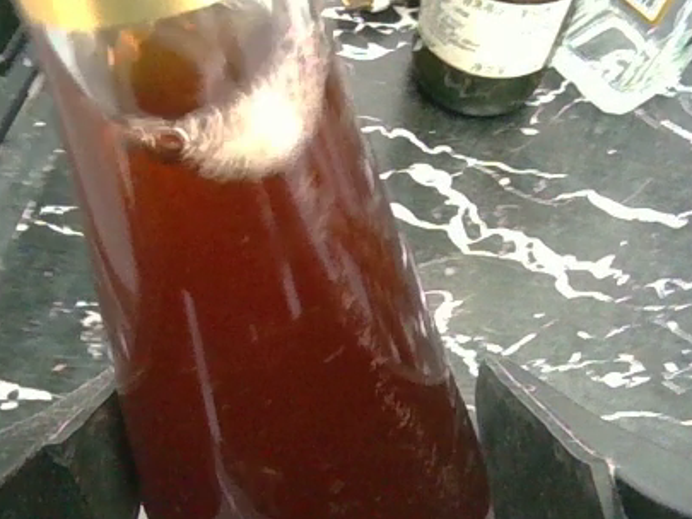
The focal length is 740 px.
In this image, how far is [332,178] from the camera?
9.6 cm

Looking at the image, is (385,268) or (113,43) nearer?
(113,43)

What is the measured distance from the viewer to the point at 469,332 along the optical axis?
0.339 metres

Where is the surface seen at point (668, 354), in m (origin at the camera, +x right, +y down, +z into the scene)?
(0.148, 0.044, 0.342)

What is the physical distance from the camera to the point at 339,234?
0.323 ft

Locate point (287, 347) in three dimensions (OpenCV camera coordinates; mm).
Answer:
(-8, 12, 100)

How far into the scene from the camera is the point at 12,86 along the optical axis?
389 mm

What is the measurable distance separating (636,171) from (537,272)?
0.087 meters

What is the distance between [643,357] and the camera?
340mm

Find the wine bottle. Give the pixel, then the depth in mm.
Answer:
[269, 321], 98 mm

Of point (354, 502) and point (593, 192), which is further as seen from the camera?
point (593, 192)

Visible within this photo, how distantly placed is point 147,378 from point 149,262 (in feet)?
0.063

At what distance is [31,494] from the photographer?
0.277ft

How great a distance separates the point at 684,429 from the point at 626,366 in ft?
0.117

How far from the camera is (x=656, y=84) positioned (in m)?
0.403

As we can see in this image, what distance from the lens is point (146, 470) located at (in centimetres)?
11.5

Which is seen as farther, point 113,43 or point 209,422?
point 209,422

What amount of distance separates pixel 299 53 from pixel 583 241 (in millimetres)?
304
